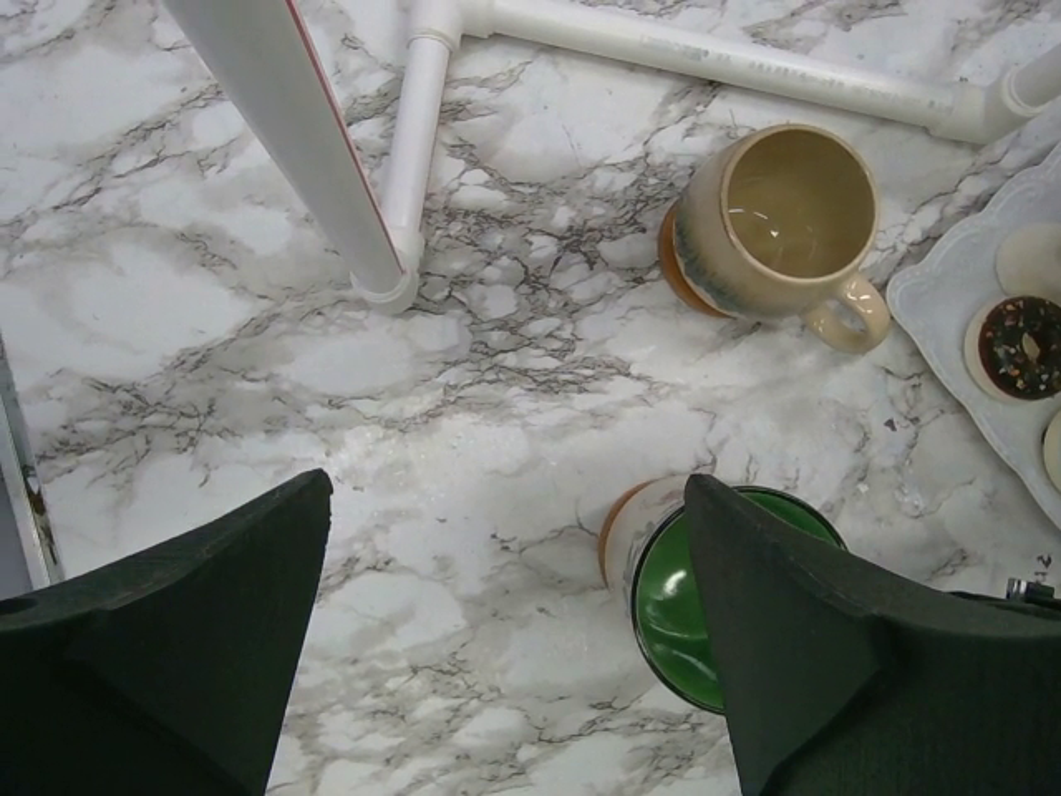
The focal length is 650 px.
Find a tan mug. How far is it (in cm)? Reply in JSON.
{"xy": [768, 232], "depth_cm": 40.0}
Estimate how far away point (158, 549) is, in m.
0.10
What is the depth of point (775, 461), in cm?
41.5
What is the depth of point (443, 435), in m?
0.40
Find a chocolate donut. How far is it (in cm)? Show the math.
Location: (1015, 352)
Edges: (1013, 297), (1013, 397)
Apparent span = 397 − 297 = 100 px
True span ≈ 6.3 cm
Depth = focal length × true span ÷ apparent span = 650 × 6.3 ÷ 100 = 41.0 cm
